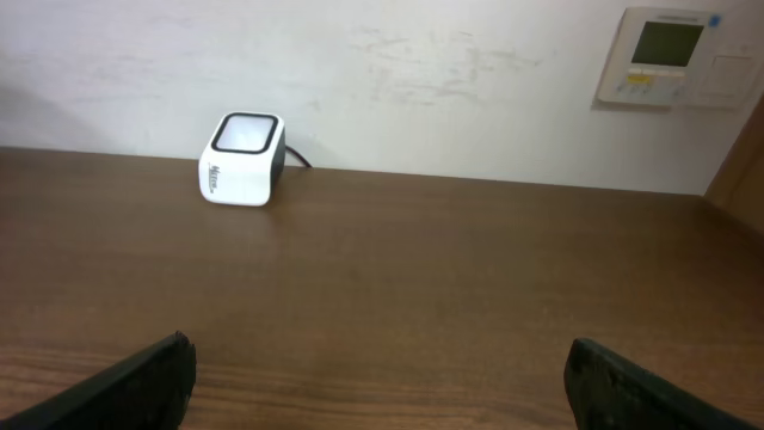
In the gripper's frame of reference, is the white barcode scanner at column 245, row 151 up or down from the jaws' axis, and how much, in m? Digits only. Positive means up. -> -0.060
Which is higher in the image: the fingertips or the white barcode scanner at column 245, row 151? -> the white barcode scanner at column 245, row 151
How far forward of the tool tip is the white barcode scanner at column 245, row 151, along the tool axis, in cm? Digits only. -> 40.7
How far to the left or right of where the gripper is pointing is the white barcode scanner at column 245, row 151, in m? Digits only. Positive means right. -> -0.172
